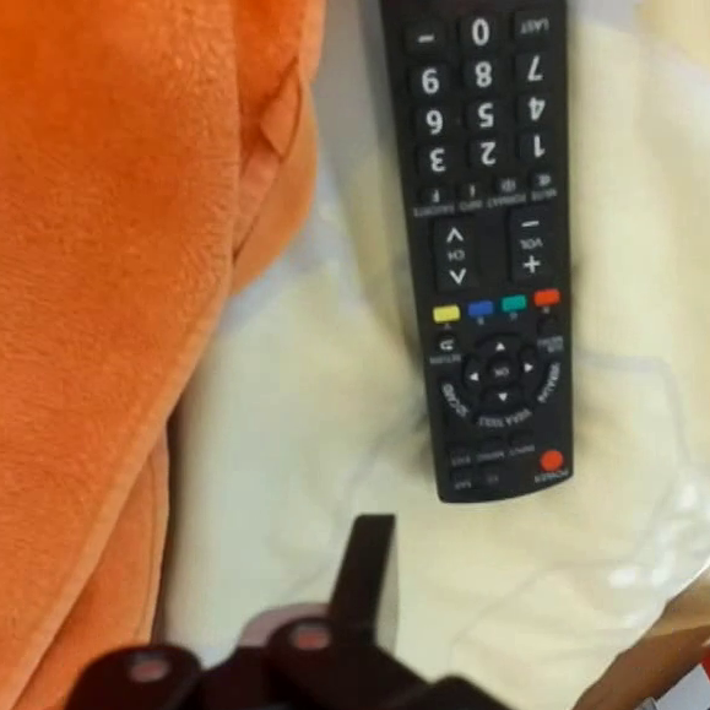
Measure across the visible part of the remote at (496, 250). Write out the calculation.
Physical size ~ 5.1 cm
Opposite edges: (409, 252), (570, 250)
Apparent size = sqrt((570 - 409)**2 + (252 - 250)**2) = 161 px
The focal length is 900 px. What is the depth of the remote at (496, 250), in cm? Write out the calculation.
Distance = focal length * physical size / apparent size = 900 * 5.1 / 161 = 28.5 cm
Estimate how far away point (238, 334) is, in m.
0.279
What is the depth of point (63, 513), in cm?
25.9
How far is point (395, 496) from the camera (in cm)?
33.2
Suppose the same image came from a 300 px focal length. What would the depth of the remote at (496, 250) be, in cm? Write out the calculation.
Distance = focal length * physical size / apparent size = 300 * 5.1 / 161 = 9.5 cm
